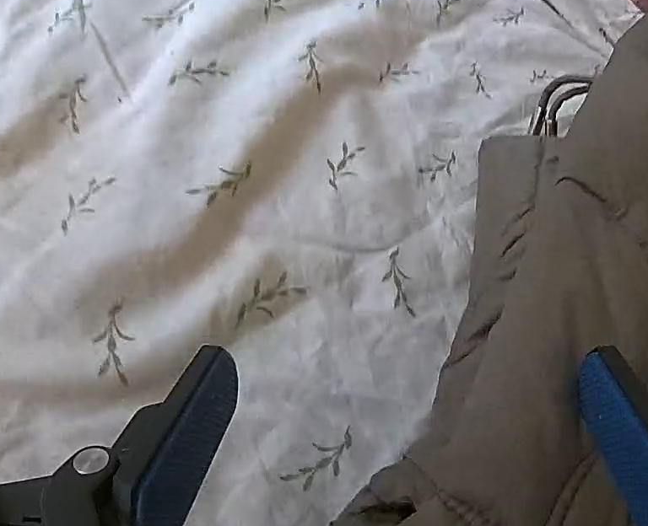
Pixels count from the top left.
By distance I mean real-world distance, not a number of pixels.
[request] What is the direct line distance between the spot at (564, 495) and the spot at (410, 242)?
[reply] 124 mm.
[request] What is the direct line distance between the spot at (558, 40) and the spot at (58, 61)?
[reply] 300 mm.
[request] What is the direct line distance between the spot at (114, 104) and the spot at (143, 492)?
[reply] 159 mm.
[request] what is distance of the spot at (58, 61) to the camera
[reply] 189 mm.
